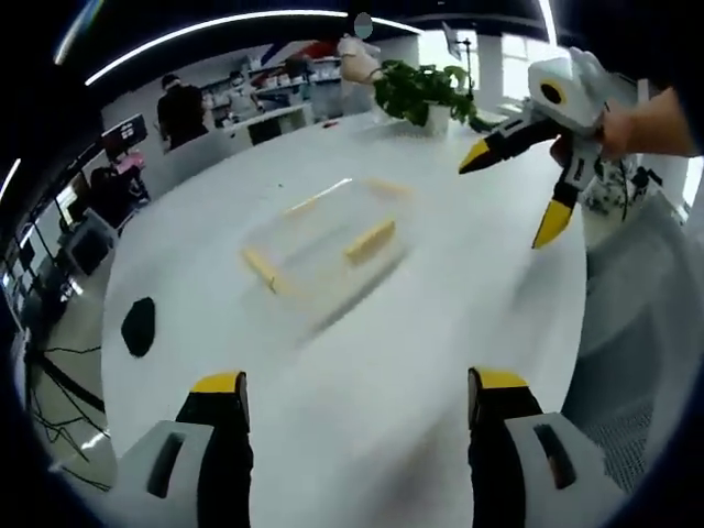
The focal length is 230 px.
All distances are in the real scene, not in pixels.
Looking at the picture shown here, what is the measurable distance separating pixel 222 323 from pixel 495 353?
0.290m

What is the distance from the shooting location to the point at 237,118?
3.336 metres

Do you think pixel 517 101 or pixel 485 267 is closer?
pixel 485 267

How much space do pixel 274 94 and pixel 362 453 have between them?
5444mm

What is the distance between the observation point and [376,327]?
218 millimetres

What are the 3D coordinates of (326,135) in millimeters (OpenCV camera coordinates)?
(-126, -505, 813)

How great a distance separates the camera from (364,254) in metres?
0.202

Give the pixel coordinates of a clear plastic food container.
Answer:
(325, 240)

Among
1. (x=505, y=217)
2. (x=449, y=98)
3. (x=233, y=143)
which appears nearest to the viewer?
(x=505, y=217)

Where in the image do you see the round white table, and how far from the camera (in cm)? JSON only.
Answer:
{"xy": [440, 331], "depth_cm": 20.6}

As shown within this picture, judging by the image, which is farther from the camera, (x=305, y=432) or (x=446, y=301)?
(x=446, y=301)

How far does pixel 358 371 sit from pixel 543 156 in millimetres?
924

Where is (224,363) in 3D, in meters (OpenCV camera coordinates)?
(-0.137, 0.101, 0.196)

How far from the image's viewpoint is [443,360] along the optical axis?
185 millimetres

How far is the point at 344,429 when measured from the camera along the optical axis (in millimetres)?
151

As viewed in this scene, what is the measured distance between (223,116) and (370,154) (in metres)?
4.768

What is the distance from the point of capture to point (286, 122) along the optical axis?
2907 millimetres

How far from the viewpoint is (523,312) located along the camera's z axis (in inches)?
8.00

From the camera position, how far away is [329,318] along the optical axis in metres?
0.230

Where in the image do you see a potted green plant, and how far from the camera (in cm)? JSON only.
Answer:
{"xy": [424, 90], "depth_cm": 57.5}
